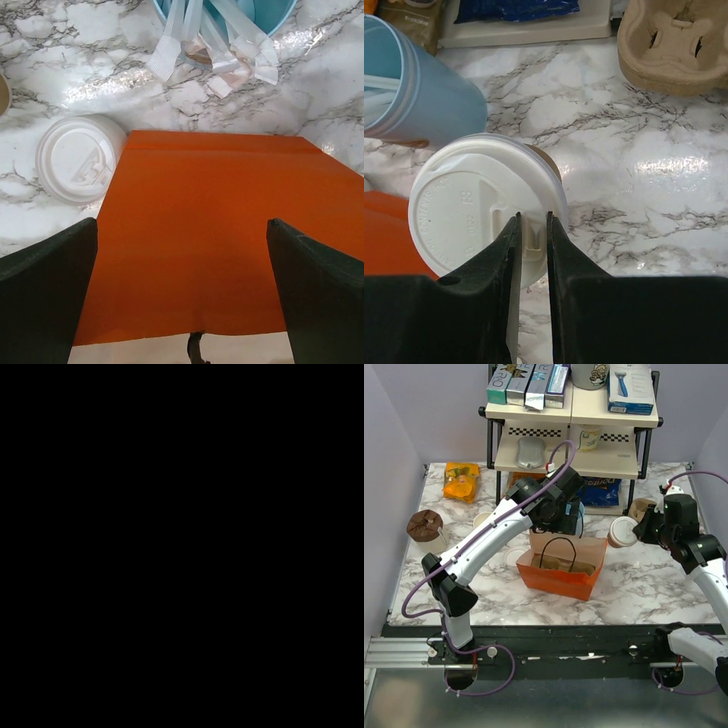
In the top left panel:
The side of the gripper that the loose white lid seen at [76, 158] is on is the left.
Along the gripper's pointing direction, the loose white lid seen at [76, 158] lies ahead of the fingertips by 15.5 centimeters.
